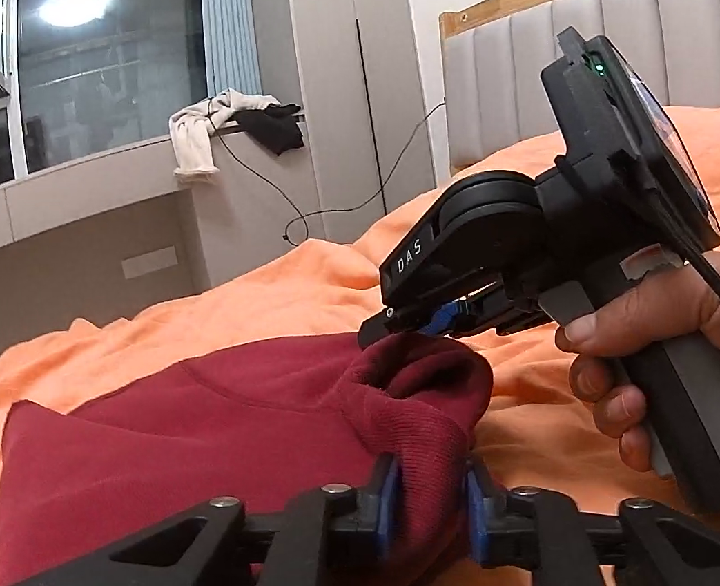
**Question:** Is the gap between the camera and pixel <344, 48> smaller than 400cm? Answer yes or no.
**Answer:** yes

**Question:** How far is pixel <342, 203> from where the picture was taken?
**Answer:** 202cm

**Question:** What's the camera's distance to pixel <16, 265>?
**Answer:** 190cm

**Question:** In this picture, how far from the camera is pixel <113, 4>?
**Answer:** 224cm

